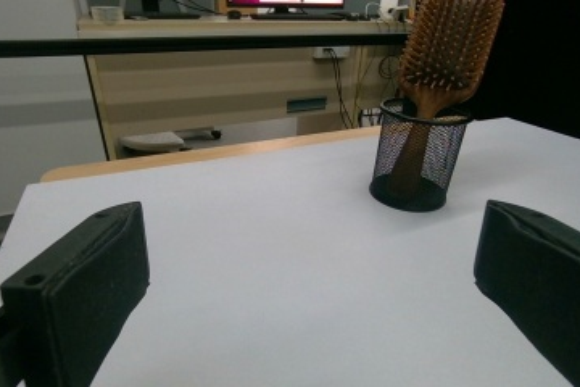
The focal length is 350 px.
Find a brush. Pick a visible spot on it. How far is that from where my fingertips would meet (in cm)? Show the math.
Where the fingertips would meet: at (302, 216), depth ≈ 11.4 cm
Brush: at (443, 58), depth ≈ 34.9 cm
Ahead = object depth - fingertip depth = 34.9 - 11.4 = 23.5 cm
Right of the fingertips ≈ 16.2 cm
Down from the fingertips ≈ -14.3 cm
Straight-line distance = √(ahead² + right² + down²) = √(23.5² + 16.2² + (-14.3)²) = 31.9 cm
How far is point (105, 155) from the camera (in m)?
1.387
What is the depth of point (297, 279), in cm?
27.2
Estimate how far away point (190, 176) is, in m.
0.432
